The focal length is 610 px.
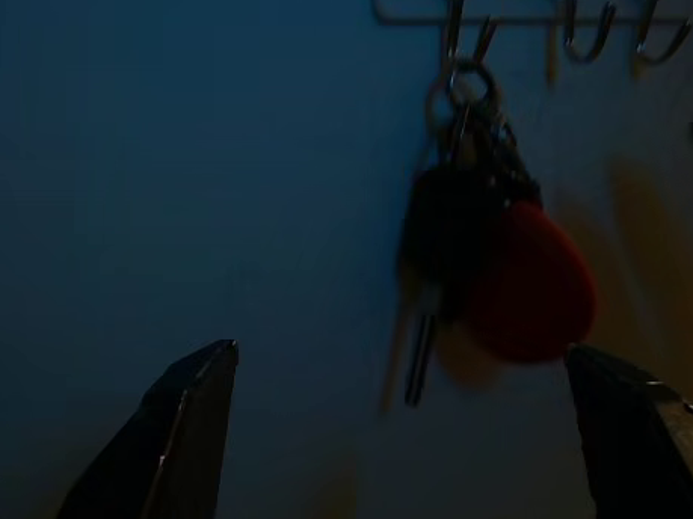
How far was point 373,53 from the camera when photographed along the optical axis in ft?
0.53

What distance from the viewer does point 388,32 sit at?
0.16 m

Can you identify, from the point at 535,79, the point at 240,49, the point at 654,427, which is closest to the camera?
the point at 654,427

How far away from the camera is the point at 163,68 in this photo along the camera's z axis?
139mm

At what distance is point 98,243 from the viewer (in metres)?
0.14

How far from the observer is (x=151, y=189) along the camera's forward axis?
14.3 centimetres

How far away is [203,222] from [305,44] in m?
0.05

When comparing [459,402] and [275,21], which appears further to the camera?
[459,402]

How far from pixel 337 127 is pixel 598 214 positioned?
106 mm

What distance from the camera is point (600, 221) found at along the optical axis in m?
0.21

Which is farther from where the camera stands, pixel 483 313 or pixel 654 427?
pixel 483 313

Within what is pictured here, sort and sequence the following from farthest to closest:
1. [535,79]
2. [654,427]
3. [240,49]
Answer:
[535,79], [240,49], [654,427]

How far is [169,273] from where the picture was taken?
0.15 metres

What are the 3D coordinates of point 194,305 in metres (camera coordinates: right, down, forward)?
(-0.039, 0.012, 0.153)

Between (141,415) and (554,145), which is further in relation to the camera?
(554,145)

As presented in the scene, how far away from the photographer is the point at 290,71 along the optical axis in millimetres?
153

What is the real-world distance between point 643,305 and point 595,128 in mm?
74

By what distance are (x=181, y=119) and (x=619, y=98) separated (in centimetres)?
14.8

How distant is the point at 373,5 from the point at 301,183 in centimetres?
5.0

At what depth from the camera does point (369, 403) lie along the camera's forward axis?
0.608 ft

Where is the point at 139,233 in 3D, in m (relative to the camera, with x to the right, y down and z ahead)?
(-0.049, -0.006, 0.144)

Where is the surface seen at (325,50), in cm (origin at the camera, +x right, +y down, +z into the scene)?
(-0.5, -5.3, 15.6)

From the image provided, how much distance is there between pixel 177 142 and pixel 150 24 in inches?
1.01
